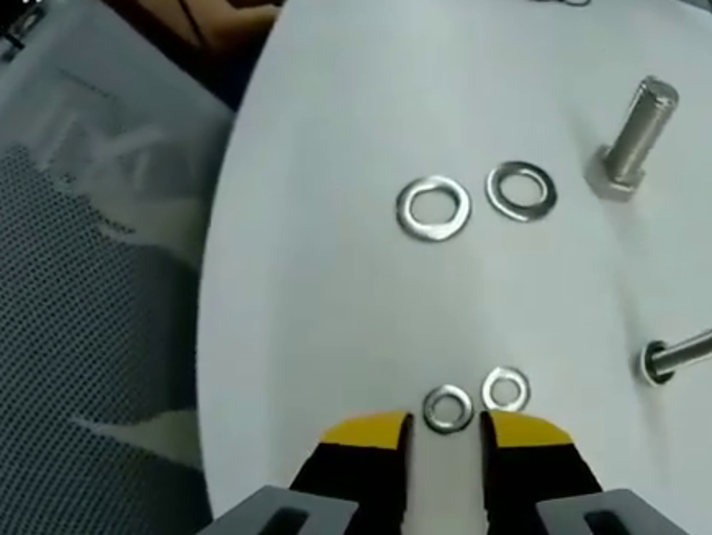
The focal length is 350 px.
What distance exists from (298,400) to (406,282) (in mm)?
69

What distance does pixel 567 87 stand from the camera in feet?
0.59

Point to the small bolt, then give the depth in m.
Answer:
(701, 346), 0.067 m

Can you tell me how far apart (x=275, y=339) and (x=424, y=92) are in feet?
0.56

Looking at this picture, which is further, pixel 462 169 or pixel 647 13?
pixel 647 13

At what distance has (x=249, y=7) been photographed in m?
0.71

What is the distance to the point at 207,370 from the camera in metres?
0.15

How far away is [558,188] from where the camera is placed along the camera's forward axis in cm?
14.9

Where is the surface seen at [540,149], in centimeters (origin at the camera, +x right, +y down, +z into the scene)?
(9.8, -6.5, 16.2)

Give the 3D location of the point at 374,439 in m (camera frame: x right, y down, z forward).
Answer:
(0.003, 0.046, 0.085)

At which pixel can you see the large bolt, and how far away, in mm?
(639, 138), 106 mm

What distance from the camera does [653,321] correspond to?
0.363ft

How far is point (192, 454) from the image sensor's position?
0.540 ft

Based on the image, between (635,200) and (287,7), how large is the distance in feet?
1.35

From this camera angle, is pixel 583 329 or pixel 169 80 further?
pixel 169 80

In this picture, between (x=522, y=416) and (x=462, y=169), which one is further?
(x=462, y=169)

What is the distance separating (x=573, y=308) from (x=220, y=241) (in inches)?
7.04

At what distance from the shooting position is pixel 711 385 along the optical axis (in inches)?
3.47

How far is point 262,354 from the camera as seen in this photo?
5.88 inches
